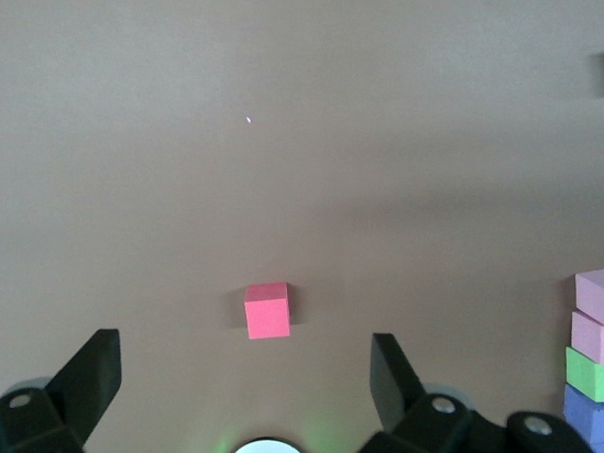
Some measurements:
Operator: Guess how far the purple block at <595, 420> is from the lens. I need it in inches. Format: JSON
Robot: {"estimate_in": 25.5}
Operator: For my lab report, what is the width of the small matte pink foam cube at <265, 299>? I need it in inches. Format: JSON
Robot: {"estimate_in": 2.5}
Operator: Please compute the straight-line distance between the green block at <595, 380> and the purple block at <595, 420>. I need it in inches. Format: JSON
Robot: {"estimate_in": 2.7}
